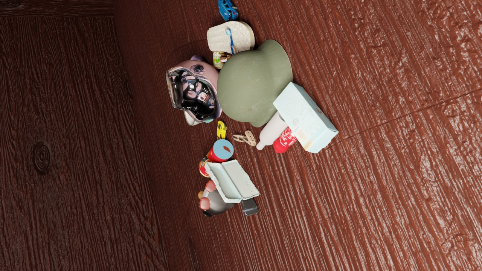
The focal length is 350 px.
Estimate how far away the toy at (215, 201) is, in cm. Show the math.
Edge pixels: (208, 181), (233, 206)
Physical span across the view ≈ 14.9 cm
Span in the image = √((233 − 208)² + (206 − 181)²) = 35 px
Depth = focal length × physical span / span in the image = 350 × 14.9 / 35 = 149.0 cm
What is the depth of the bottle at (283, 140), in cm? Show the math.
Edge pixels: (274, 151), (292, 133)
Physical span across the view ≈ 6.8 cm
Span in the image = √((292 − 274)² + (151 − 133)²) = 25 px
Depth = focal length × physical span / span in the image = 350 × 6.8 / 25 = 95.2 cm
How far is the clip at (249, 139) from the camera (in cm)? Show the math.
Edge pixels: (247, 130), (251, 146)
Physical span across the view ≈ 5.5 cm
Span in the image = √((251 − 247)² + (146 − 130)²) = 16 px
Depth = focal length × physical span / span in the image = 350 × 5.5 / 16 = 120.3 cm
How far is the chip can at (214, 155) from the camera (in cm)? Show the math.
Edge pixels: (199, 172), (230, 142)
Physical span across the view ≈ 17.4 cm
Span in the image = √((230 − 199)² + (172 − 142)²) = 43 px
Depth = focal length × physical span / span in the image = 350 × 17.4 / 43 = 141.6 cm
